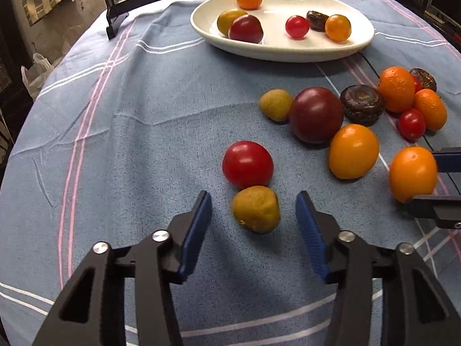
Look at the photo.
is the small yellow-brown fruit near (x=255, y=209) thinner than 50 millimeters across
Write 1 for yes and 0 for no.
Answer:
1
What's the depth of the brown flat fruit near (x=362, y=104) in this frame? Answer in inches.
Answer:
~6.2 inches.
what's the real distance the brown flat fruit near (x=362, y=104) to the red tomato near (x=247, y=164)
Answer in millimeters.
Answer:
~112 millimeters.
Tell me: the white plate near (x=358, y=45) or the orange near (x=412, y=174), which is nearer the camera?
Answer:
The orange.
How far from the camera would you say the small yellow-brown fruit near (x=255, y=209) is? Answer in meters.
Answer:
~0.105 meters.
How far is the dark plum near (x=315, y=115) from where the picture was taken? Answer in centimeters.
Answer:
~13.2 centimeters.
